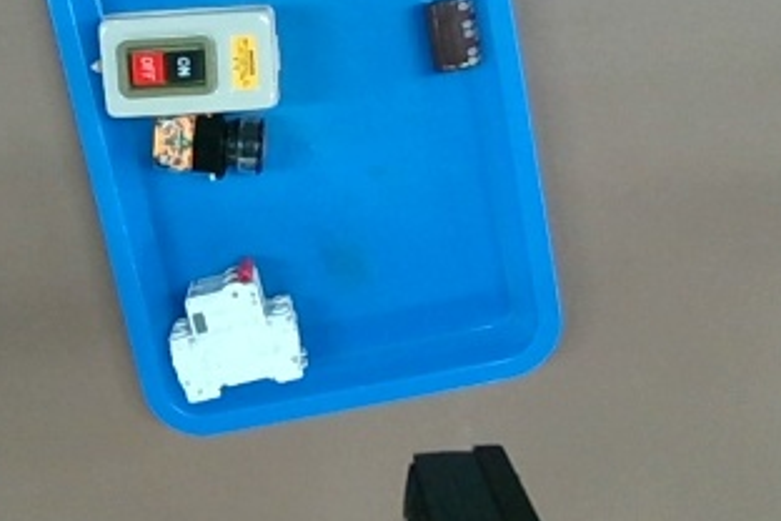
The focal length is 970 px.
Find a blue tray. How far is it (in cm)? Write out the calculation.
Pixel: (394, 201)
Opposite edges: (91, 181), (523, 95)
Size in the image = sqrt((523 - 91)**2 + (181 - 95)**2) = 440 px
Real size ~ 26.0 cm
Depth = focal length * real size / size in the image = 970 * 26.0 / 440 = 57.3 cm
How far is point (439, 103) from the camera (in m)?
0.598
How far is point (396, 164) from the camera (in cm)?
60.6
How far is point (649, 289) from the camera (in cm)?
62.0
